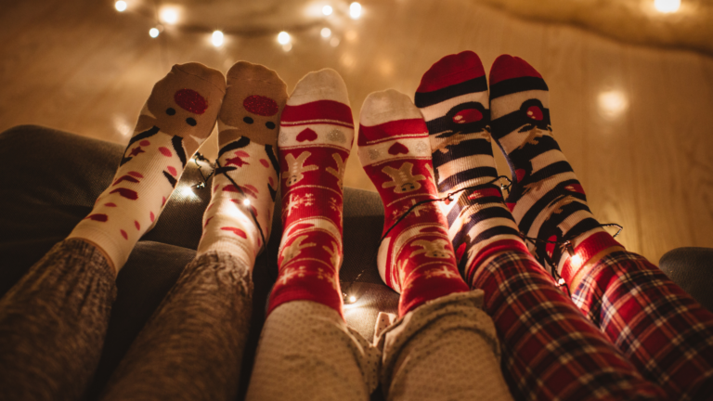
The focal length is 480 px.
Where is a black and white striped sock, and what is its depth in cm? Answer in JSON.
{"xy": [465, 155], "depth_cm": 63.0}
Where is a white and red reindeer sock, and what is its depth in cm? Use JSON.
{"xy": [313, 189], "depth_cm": 56.8}
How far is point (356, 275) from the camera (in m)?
0.542
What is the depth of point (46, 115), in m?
0.845
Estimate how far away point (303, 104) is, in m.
0.642
